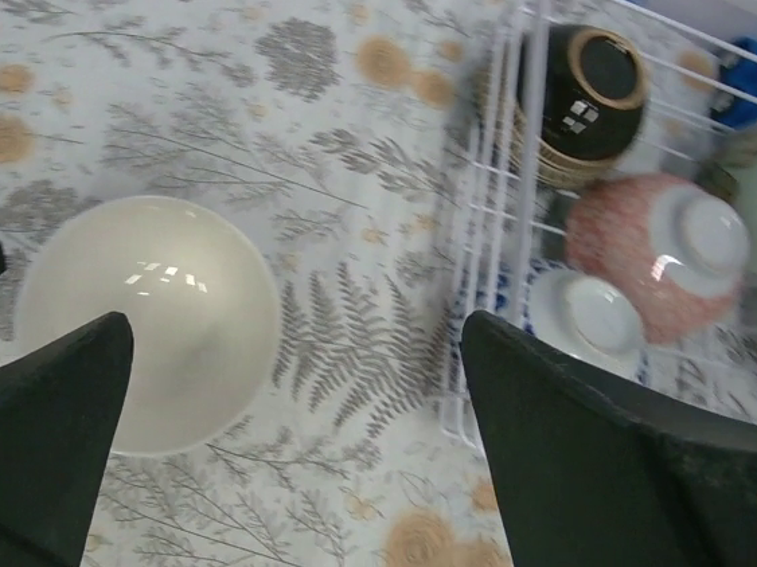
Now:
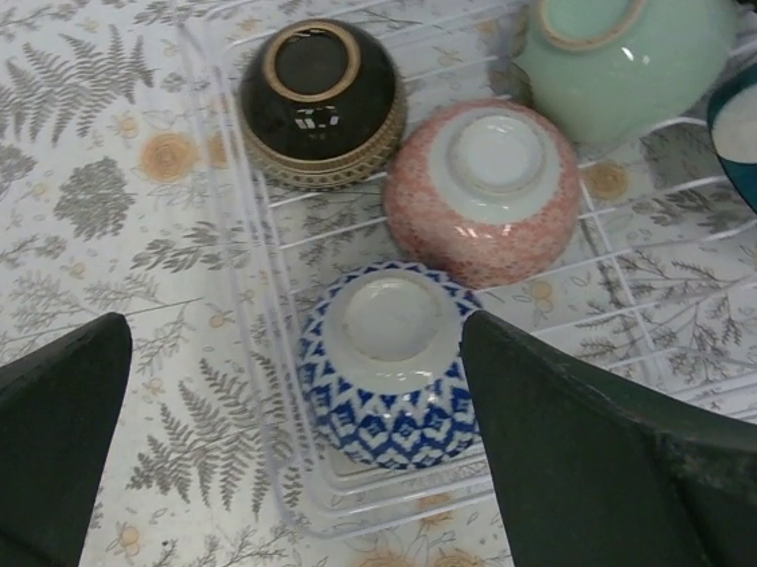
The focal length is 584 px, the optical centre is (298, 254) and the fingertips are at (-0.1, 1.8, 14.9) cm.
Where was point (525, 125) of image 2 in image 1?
[741, 225]
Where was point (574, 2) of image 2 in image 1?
out of view
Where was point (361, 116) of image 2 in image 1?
[601, 138]
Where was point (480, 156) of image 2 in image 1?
[702, 229]
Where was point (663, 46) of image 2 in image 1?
out of view
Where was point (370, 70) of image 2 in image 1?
[640, 106]
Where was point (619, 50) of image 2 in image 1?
out of view
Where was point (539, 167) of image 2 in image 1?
[735, 264]
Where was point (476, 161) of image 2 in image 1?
[697, 231]
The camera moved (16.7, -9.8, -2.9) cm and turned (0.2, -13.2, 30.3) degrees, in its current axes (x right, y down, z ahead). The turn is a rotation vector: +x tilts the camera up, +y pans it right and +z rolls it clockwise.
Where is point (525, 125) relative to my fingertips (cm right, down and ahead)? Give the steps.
Match in image 1: (741, 225)
Lens distortion: small
Corrected for the turn = (741, 225) rotated by (-0.2, 13.2, -30.3) degrees = (894, -90)
Parallax in x = 894 - 525 = 369 px
Pixels from centre = 894 - 298 = 596 px
Depth = (focal length * move right - pixels from centre * move ahead) / parallax = (584 * 16.7 - 596 * (-2.9)) / 369 = (9752.8 - (-1728.4)) / 369 = 11481.2 / 369 = 31.1 cm
Right of the camera = (x - centre x) * depth / focal length = (525 - 298) * 31.1 / 584 = 12.1 cm
Down from the camera = (y - centre y) * depth / focal length = (125 - 254) * 31.1 / 584 = -6.9 cm
From the fingertips = (right, down, depth) - fingertips = (12.1, -6.9, 31.1) - (-0.1, 1.8, 14.9) = (12.2, -8.7, 16.2) cm
Would closing now pinch that exact spot? no
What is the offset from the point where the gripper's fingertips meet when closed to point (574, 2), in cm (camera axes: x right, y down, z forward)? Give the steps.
Match in image 1: out of view, so can't triangulate
Estimated depth ≈ 29.8 cm
Right of the camera ≈ 14.3 cm
Down from the camera ≈ -13.0 cm
From the fingertips = (right, down, depth) - fingertips = (14.3, -13.0, 29.8) - (-0.1, 1.8, 14.9) = (14.4, -14.8, 14.9) cm
Would closing now pinch that exact spot? no
